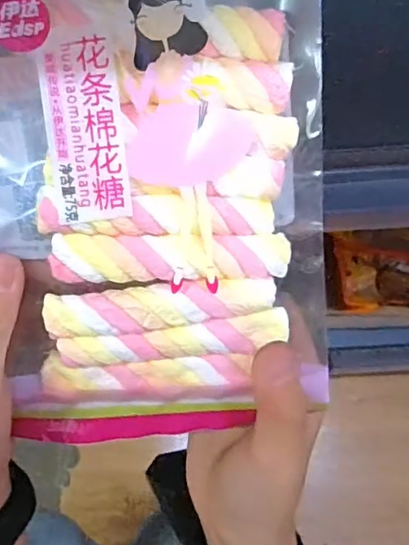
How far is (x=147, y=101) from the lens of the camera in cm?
16.9

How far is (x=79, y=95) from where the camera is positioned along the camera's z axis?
0.542 feet

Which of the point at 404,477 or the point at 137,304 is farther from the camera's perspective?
the point at 404,477

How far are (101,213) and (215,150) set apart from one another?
4.6 cm

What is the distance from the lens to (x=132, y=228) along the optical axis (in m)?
0.185

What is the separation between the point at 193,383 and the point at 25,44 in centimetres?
14.7

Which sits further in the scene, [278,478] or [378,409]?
[378,409]

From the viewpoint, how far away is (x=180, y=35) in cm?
16.5

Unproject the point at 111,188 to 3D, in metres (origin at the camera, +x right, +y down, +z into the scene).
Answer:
(-0.033, -0.030, 0.176)

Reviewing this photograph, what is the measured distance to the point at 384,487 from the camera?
755 mm

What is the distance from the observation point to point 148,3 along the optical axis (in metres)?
0.159

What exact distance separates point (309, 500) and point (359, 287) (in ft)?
0.944

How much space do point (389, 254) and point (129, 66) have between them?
0.534 metres

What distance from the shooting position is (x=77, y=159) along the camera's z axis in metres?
0.170

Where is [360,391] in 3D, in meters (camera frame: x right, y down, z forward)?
(0.199, 0.152, 0.774)

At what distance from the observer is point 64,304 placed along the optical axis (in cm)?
19.5

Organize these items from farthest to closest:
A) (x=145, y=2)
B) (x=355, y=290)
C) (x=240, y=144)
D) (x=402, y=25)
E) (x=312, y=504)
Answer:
(x=312, y=504) → (x=355, y=290) → (x=402, y=25) → (x=240, y=144) → (x=145, y=2)

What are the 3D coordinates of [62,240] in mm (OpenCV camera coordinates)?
(-53, -12, 182)

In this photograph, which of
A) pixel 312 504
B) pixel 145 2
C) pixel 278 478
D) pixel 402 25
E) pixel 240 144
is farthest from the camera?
pixel 312 504

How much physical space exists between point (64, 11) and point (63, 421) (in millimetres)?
172

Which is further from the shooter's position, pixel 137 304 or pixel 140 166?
pixel 137 304

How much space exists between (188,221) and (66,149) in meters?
0.050

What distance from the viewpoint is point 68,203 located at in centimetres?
17.4
